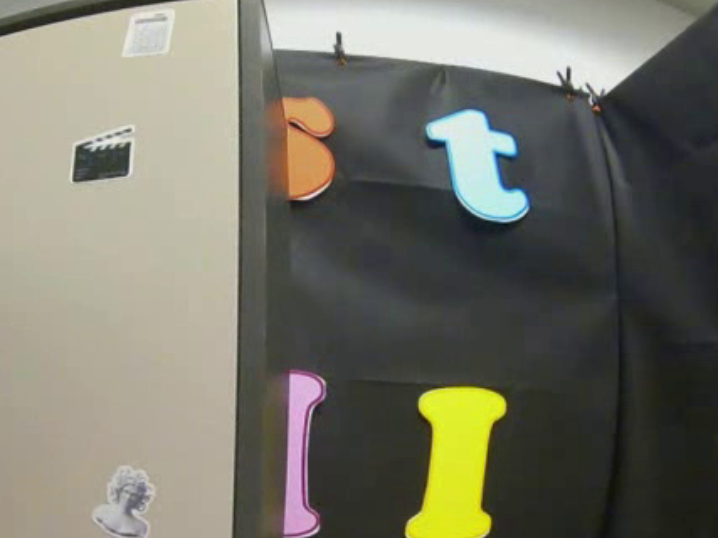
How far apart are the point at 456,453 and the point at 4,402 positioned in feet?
2.350

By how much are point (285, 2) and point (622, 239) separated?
89.8 centimetres

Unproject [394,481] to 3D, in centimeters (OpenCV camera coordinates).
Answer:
(7.1, 37.2, 79.4)

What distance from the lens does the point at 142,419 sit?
0.912 feet

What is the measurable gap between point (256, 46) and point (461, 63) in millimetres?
851

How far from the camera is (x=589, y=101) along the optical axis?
3.550ft

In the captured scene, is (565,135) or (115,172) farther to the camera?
(565,135)

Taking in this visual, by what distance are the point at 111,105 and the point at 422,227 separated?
641 mm

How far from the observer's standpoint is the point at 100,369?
11.14 inches

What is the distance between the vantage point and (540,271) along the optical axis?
932 millimetres

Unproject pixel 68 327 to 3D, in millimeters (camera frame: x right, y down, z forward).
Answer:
(-173, 36, 287)

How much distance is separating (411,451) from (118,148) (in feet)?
2.249

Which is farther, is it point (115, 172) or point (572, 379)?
point (572, 379)

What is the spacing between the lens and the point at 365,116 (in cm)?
95.1

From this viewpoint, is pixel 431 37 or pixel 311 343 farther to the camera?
pixel 431 37

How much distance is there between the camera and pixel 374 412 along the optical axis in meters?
0.819

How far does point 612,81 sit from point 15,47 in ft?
4.178

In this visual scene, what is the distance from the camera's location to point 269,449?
0.299m

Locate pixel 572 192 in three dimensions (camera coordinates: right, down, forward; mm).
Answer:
(422, -177, 994)

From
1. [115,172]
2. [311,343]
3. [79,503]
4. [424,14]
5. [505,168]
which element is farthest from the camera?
[424,14]

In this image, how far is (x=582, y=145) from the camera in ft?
3.403

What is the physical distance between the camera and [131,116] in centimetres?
33.2

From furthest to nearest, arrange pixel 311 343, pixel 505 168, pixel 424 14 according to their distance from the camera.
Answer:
pixel 424 14 > pixel 505 168 > pixel 311 343
